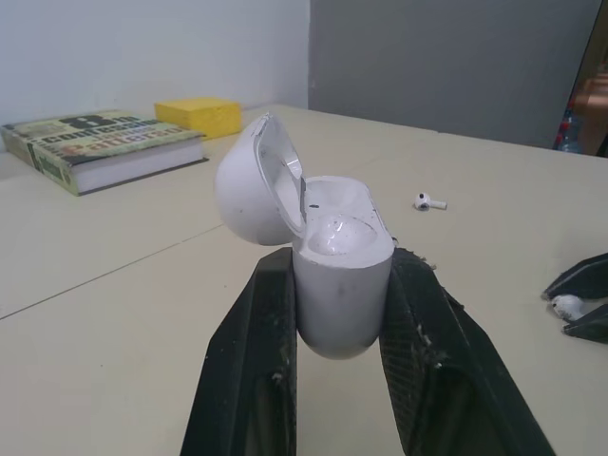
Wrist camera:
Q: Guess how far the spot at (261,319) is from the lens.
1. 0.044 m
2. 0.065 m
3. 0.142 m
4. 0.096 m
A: 2
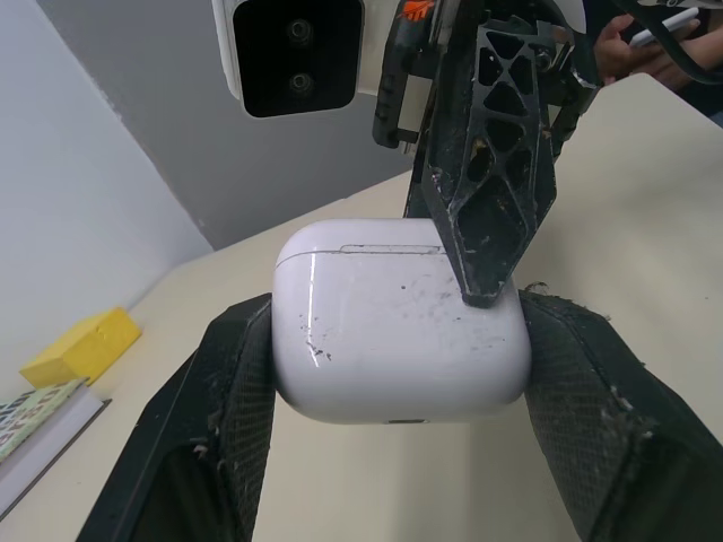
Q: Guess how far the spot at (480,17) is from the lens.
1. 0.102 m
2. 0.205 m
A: 1
